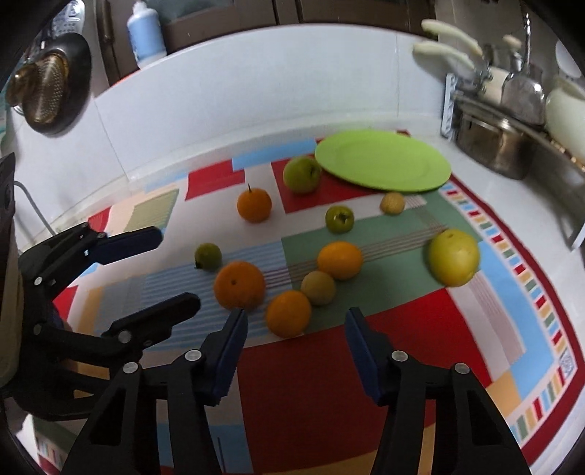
1. Does the green apple at pixel (301, 175) have a width larger than 5 inches? Format: JSON
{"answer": false}
2. What is the distance between the camera and the pale round fruit at pixel (317, 286) (inches)? Format: JSON
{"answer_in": 6.6}
3. Taking depth into account, what's the distance between the large yellow fruit at pixel (453, 253) and the pale round fruit at pixel (317, 286) (inches)? Format: JSON
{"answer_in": 4.4}
4. Which is the far one, the large yellow fruit at pixel (453, 253) or the green apple at pixel (301, 175)? Format: JSON
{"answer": "green apple"}
